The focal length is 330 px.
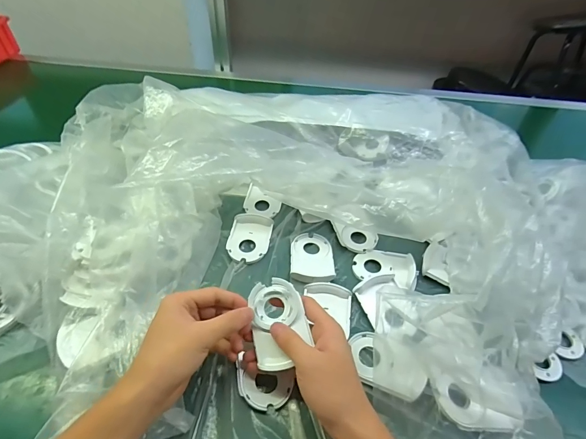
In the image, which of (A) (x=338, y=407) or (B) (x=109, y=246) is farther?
(B) (x=109, y=246)

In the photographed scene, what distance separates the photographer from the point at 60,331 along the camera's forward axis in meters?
0.347

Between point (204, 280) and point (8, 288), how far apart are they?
0.691 feet

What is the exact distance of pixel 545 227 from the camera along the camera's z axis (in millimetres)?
452

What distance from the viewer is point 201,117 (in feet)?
1.444

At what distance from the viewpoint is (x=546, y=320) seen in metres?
0.348

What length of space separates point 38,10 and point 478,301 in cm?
205.1

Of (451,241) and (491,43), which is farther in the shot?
(491,43)

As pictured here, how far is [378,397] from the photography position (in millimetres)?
320

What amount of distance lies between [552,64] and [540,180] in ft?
4.470

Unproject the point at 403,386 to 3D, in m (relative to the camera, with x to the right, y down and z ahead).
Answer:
(0.112, 0.169, 0.334)

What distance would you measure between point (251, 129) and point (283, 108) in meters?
0.140

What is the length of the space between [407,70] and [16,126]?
1776mm

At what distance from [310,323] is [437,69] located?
67.49 inches

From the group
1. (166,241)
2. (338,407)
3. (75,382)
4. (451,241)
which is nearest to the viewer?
(338,407)

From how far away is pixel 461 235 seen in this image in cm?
46.6

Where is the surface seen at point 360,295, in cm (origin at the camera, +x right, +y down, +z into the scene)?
(8.4, 9.4, 41.0)

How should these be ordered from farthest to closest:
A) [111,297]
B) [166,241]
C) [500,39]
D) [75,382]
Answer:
[500,39]
[166,241]
[111,297]
[75,382]

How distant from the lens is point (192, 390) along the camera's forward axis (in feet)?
1.088

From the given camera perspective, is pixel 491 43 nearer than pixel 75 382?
No

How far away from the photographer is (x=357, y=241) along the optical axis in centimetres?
47.7

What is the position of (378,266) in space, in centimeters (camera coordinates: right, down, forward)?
(11.6, 6.4, 45.1)

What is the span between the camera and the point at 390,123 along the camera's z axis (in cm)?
55.6
